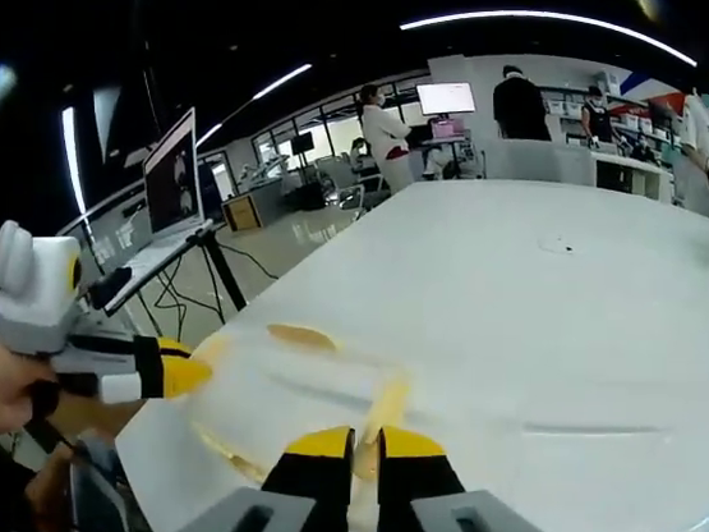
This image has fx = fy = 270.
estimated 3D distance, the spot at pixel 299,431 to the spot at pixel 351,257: 0.354 metres
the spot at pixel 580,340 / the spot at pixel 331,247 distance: 0.500 metres
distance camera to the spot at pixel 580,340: 0.194 metres
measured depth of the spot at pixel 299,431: 0.199 metres
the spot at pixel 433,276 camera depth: 0.378 metres
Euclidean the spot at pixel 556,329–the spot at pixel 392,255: 0.305 metres
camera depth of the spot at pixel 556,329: 0.219 metres
